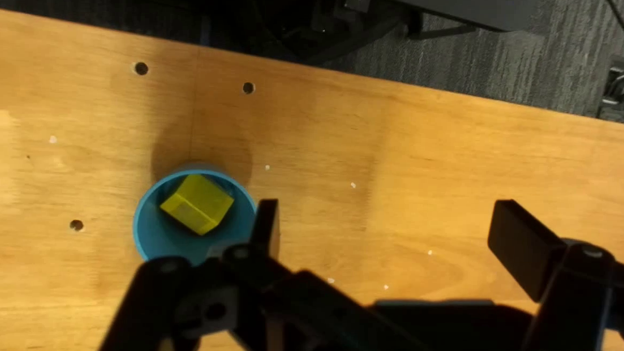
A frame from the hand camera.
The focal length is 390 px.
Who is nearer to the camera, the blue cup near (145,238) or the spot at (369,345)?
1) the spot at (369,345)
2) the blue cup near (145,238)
1
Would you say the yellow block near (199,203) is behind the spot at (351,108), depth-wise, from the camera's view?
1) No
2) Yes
1
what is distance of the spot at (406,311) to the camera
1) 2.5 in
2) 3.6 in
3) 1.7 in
2
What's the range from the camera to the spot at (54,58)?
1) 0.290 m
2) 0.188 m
1
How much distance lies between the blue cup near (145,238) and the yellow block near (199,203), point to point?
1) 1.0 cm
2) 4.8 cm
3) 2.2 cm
2
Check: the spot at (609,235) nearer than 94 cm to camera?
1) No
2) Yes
2
